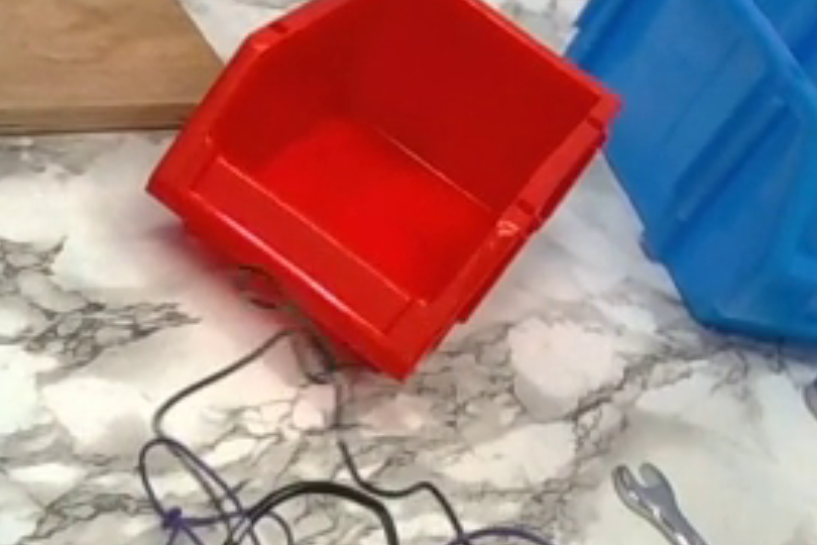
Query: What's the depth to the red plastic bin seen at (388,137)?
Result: Around 55.9 cm.
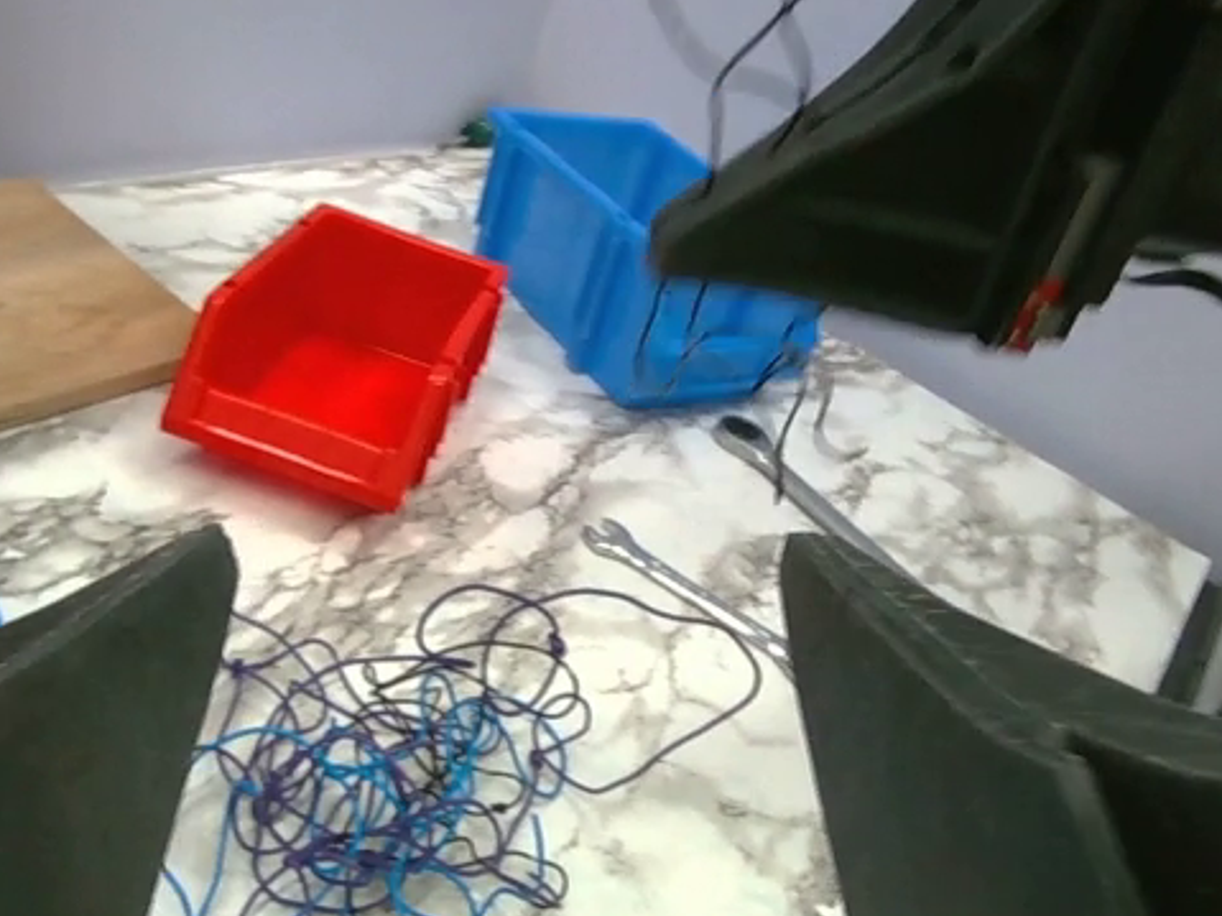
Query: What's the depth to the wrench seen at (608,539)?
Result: Around 53.0 cm.
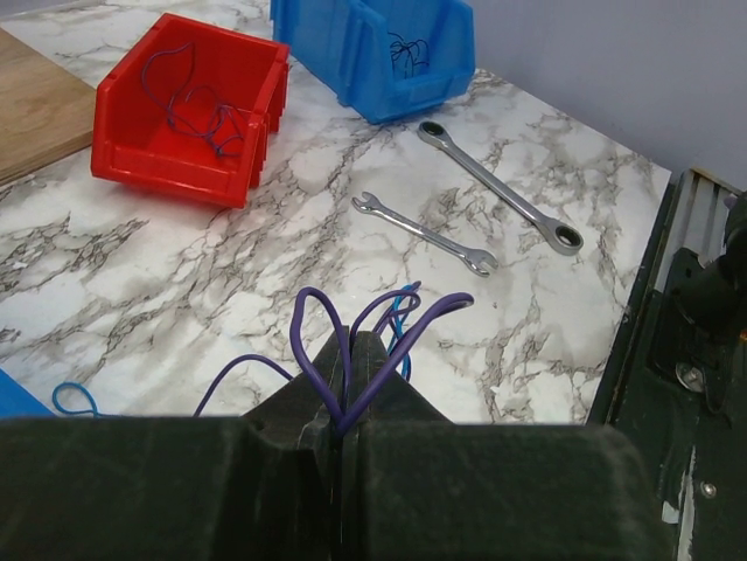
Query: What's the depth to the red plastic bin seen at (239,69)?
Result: Around 45.1 cm.
